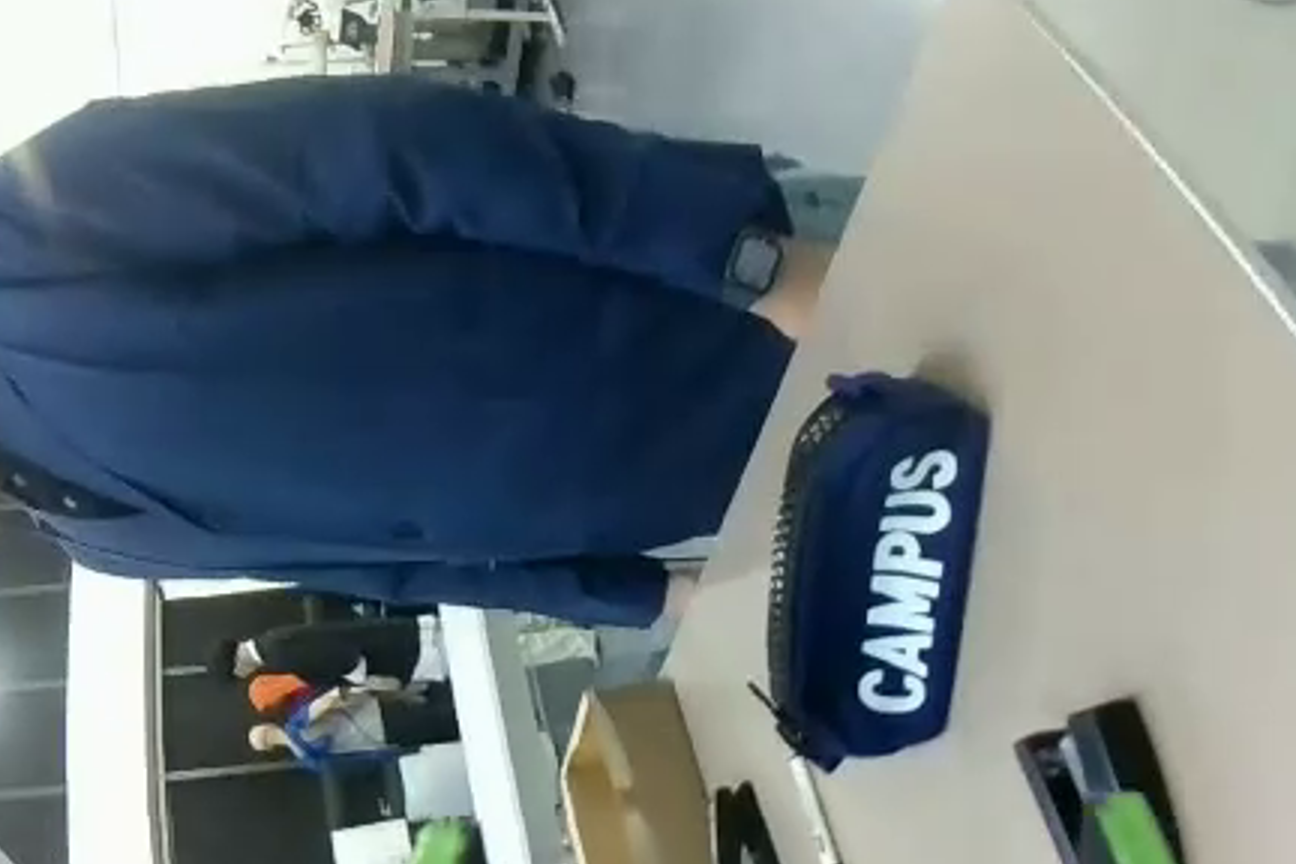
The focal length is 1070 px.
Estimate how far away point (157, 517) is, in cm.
76.2
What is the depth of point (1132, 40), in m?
1.362
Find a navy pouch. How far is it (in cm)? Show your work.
Location: (880, 574)
Edge pixels: (772, 559), (968, 587)
Span in pixels = √((968 − 772)² + (587 − 559)²) = 198 px
Actual span ≈ 10.5 cm
Distance from the camera = focal length × actual span ÷ span in pixels = 1070 × 10.5 ÷ 198 = 56.7 cm
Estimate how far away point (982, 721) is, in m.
0.561
